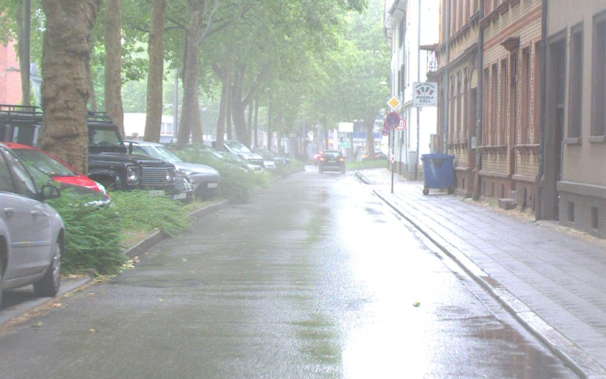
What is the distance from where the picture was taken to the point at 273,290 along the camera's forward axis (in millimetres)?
16182

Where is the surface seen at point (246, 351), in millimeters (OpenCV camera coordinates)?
(-402, 1146, 11524)

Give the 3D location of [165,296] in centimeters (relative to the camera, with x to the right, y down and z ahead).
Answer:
(-132, 102, 1552)

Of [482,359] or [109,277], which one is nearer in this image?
[482,359]

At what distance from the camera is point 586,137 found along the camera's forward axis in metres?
27.2

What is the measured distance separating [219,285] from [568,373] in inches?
253

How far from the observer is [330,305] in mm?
14547

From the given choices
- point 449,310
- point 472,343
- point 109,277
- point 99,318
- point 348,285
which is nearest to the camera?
point 472,343

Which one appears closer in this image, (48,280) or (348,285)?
(48,280)

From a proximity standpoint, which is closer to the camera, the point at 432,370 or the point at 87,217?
the point at 432,370

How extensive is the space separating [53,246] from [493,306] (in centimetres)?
411

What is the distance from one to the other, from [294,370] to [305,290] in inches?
229

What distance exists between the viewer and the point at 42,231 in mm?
14143

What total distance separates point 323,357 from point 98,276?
685 centimetres

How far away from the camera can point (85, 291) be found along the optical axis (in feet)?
52.7

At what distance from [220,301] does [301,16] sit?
45752mm

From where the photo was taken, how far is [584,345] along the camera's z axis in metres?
11.9

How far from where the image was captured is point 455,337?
12.3 metres

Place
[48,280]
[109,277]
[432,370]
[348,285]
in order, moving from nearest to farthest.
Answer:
[432,370], [48,280], [348,285], [109,277]

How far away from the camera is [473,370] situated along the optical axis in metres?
10.8

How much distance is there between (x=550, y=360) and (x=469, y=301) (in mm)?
4541

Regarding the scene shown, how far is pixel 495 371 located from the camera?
35.2 ft

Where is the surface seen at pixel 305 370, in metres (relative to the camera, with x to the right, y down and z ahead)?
(0.02, 1.17, 10.49)
